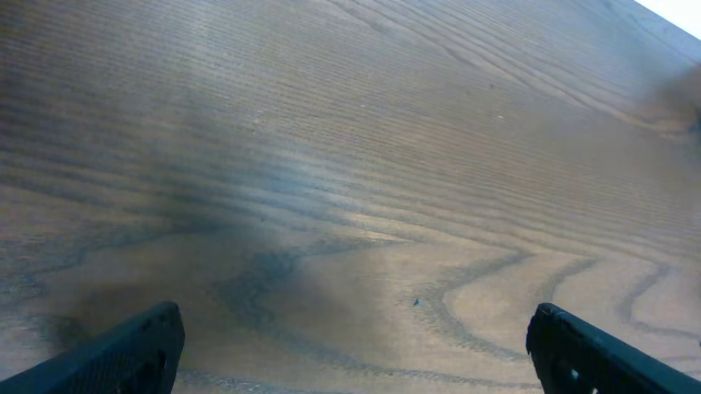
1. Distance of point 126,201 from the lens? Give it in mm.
Roughly 160 mm from the viewpoint.
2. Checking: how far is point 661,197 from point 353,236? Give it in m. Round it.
roughly 0.40 m
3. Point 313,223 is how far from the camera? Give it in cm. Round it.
Somewhere near 20 cm.
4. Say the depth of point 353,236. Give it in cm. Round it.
Maybe 21 cm.
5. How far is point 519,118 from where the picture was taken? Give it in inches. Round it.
13 in, roughly.
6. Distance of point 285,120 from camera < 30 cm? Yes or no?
Yes
